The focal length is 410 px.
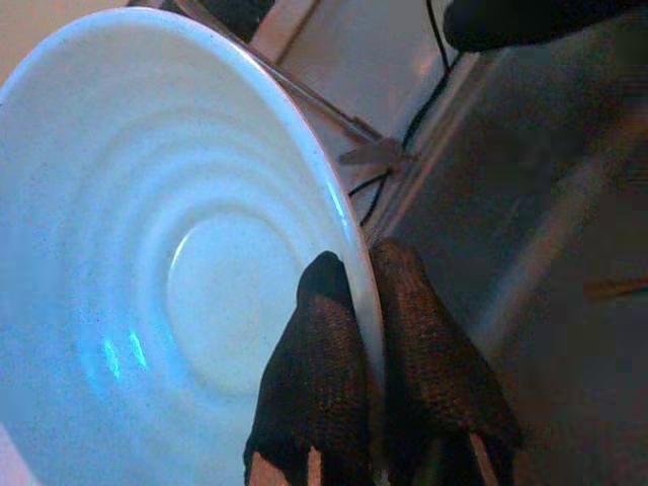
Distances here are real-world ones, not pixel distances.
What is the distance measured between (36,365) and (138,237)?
66mm

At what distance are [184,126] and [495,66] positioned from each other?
432mm

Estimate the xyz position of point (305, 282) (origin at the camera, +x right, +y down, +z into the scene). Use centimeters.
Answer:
(-0.4, 0.7, 7.7)

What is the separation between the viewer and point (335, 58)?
524mm

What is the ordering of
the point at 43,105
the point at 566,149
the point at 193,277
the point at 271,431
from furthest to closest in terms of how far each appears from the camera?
the point at 566,149 → the point at 193,277 → the point at 43,105 → the point at 271,431

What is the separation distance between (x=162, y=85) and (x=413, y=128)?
0.465 metres

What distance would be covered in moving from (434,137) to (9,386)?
1.464 feet

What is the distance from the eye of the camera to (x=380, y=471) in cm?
6.6

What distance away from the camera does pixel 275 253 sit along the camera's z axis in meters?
0.126

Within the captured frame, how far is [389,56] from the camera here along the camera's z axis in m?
0.536

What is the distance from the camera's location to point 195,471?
0.456ft

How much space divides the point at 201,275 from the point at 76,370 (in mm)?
69

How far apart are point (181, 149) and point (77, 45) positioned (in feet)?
0.127

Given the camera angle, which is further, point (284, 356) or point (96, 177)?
point (96, 177)

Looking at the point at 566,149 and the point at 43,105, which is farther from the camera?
the point at 566,149

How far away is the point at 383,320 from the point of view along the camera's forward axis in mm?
69

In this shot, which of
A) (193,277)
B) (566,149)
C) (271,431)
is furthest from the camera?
(566,149)

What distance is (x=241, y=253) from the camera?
136mm

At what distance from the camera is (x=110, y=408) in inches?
6.30

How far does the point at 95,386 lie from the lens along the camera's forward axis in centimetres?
16.2

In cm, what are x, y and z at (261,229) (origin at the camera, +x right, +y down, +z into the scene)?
(-2.1, -0.5, 12.8)

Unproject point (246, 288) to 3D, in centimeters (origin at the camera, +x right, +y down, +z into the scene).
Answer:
(-2.7, 1.5, 13.6)

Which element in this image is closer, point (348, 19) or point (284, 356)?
point (284, 356)
